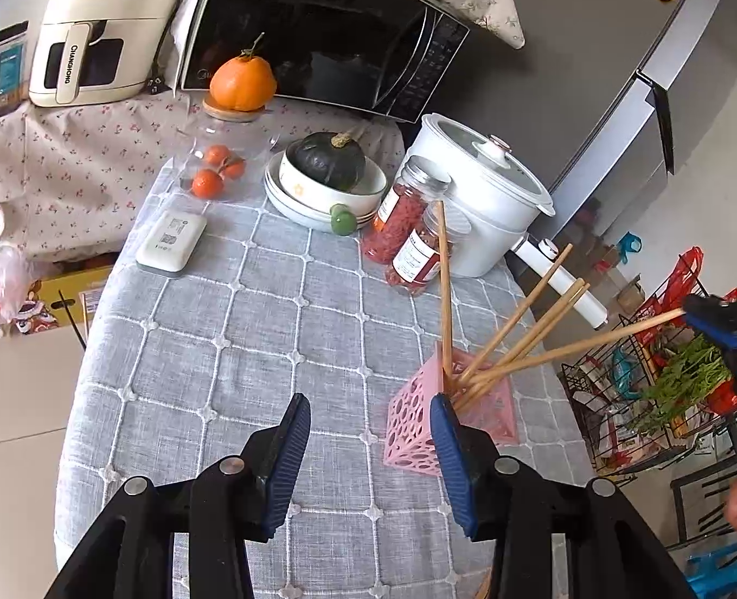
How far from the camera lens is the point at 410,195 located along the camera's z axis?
1.252ft

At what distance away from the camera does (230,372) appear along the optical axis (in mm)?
273

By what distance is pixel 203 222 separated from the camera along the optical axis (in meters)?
0.350

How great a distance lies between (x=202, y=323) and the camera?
28.8 centimetres

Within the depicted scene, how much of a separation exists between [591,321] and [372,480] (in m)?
0.443

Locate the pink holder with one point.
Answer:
[449,400]

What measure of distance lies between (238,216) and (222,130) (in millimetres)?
117

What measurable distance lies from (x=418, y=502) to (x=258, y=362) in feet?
0.639

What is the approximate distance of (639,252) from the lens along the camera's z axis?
6.533 ft

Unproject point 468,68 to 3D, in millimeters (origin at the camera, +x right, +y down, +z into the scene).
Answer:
(244, -583, 661)

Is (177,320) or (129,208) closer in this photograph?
(177,320)

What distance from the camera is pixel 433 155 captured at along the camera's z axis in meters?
0.407

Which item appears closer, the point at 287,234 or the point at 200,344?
the point at 200,344

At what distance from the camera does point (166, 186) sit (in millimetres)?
389

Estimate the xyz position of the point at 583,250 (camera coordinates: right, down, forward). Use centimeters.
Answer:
(63.0, -15.3, 82.8)

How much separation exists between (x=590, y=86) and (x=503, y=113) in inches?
8.72

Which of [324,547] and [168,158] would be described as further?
[168,158]

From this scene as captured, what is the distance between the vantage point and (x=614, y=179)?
526 millimetres
